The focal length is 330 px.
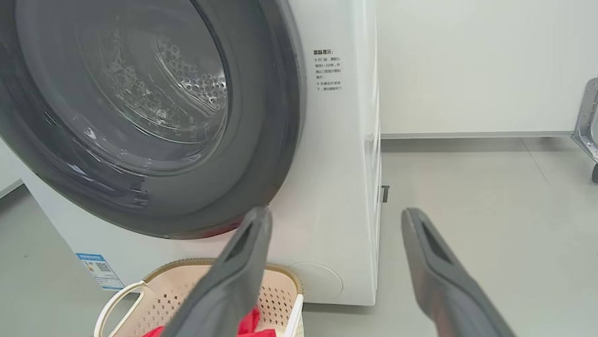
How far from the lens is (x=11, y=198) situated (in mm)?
1180

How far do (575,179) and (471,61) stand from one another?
40.6 centimetres

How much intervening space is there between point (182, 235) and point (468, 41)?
795 millimetres

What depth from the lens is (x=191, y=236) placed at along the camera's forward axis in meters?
0.479

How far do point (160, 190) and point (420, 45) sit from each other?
28.46 inches

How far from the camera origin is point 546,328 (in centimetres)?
48.4

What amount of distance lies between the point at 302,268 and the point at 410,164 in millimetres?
589

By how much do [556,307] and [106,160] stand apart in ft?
2.463

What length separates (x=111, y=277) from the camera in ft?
2.125

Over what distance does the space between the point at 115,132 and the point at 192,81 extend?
6.52 inches

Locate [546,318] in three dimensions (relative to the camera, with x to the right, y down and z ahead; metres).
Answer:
(0.405, 0.245, 0.500)

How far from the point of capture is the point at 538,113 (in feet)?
2.849

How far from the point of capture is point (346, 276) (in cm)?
51.4

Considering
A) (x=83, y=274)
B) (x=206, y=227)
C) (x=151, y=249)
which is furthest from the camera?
(x=83, y=274)

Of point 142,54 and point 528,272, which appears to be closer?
point 142,54

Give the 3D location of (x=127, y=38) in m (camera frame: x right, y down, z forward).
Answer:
(-0.212, -0.160, 0.428)

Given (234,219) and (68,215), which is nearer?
(234,219)

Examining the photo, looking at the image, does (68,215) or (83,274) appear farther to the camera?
(83,274)

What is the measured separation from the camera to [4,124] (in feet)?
1.474

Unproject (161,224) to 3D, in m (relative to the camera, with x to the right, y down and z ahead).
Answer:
(-0.195, 0.080, 0.481)

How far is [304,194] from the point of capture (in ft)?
1.461

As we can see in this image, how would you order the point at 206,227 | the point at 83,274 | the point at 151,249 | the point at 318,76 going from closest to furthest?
the point at 318,76 < the point at 206,227 < the point at 151,249 < the point at 83,274

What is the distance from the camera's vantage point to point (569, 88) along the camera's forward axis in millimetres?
814
